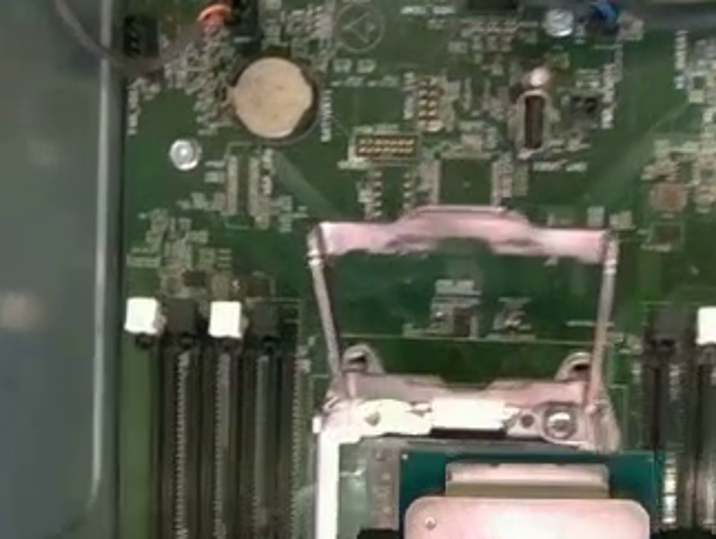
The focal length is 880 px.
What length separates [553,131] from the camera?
0.217 meters

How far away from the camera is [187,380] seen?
0.235 m

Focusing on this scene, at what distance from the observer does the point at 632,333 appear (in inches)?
8.52

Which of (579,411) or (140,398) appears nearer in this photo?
(579,411)

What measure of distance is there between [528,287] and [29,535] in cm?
12.8

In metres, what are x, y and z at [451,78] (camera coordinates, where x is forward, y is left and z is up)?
(0.221, -0.024, 0.049)

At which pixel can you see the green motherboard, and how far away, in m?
(437,129), 0.222 m

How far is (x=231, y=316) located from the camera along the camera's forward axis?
216mm

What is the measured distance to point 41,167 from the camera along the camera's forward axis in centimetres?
20.3

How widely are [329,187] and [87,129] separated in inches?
2.36

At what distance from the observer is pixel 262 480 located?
0.235 meters

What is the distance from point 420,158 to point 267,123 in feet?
0.129

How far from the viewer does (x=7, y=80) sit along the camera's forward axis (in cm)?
18.9

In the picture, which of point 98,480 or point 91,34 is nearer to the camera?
point 91,34

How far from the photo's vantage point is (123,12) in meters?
0.231

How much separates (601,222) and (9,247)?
135mm

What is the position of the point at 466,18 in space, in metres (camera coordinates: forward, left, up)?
(0.219, -0.028, 0.064)
